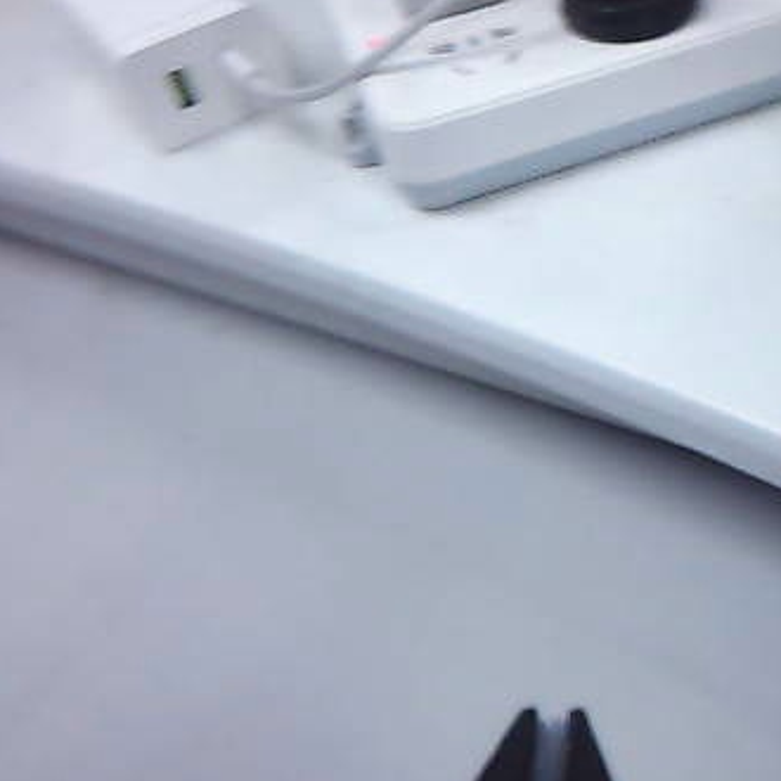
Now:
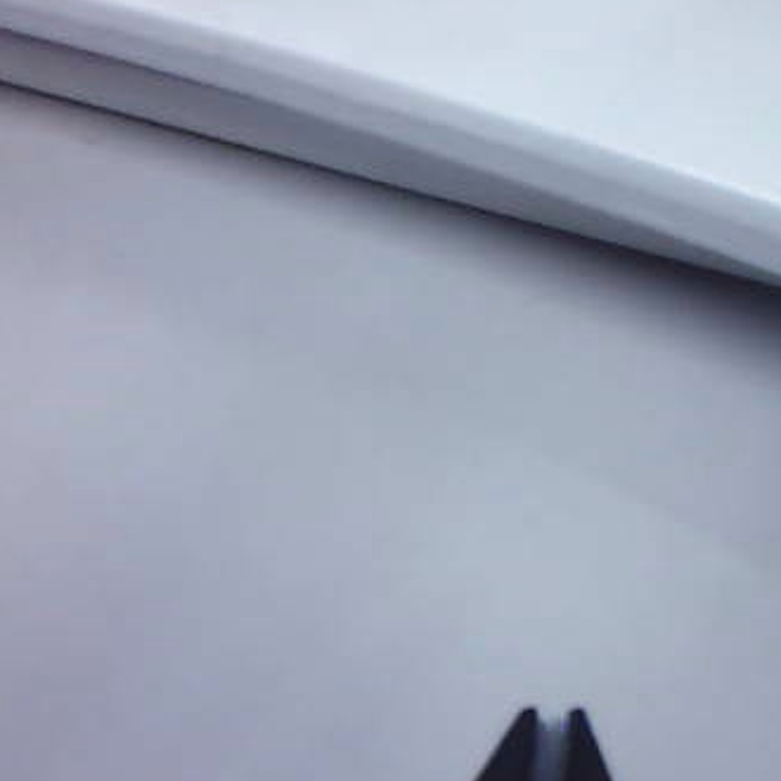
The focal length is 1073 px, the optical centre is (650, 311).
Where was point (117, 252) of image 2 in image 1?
[244, 441]
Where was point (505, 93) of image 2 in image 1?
[587, 333]
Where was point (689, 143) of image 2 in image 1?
[743, 387]
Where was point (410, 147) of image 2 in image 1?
[506, 375]
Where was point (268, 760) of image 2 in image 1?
out of view
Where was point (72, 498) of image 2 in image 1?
[207, 672]
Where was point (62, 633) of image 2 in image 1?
out of view
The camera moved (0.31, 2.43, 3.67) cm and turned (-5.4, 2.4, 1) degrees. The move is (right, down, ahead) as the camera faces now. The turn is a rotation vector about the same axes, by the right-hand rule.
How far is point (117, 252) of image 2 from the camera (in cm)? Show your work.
Same point in image 1: (244, 441)
Lens distortion: small
Without the rotation = (244, 441) rotated by (5.4, -2.4, -1) degrees = (196, 348)
Shift in y = 348 - 252 = 96 px
Pixels from centre = 348 - 311 = 37 px
Depth = (focal length · move down - pixels from centre · move ahead) / shift = (1073 · 2.43 - 37 · 3.67) / 96 = (2607.39 - 135.79) / 96 = 2471.6 / 96 = 25.7 cm
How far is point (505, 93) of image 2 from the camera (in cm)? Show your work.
Same point in image 1: (587, 333)
Lens distortion: small
Without the rotation = (587, 333) rotated by (5.4, -2.4, -1) degrees = (541, 233)
Shift in y = 233 - 93 = 140 px
Pixels from centre = 233 - 311 = -78 px
Depth = (focal length · move down - pixels from centre · move ahead) / shift = (1073 · 2.43 - (-78) · 3.67) / 140 = (2607.39 - (-286.26)) / 140 = 2893.65 / 140 = 20.7 cm
